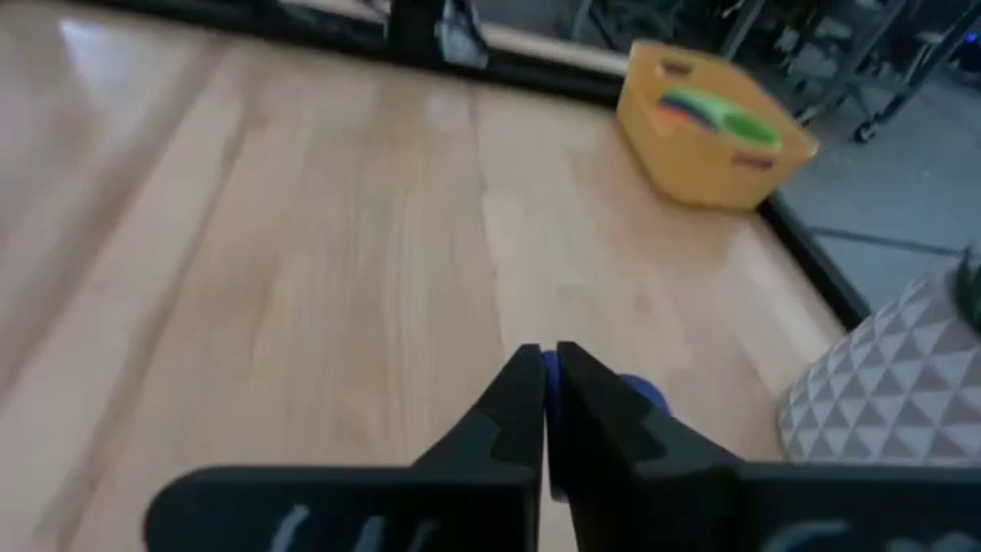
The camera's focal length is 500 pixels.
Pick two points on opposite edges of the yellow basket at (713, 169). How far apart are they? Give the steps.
Real size ≈ 20.9 cm
Edge pixels: (630, 58), (767, 196)
Size in pixels = sqrt((767 - 630)^2 + (196 - 58)^2) = 194 px
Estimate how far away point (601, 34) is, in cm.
336.3
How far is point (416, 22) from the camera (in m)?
0.511
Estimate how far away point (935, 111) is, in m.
4.266
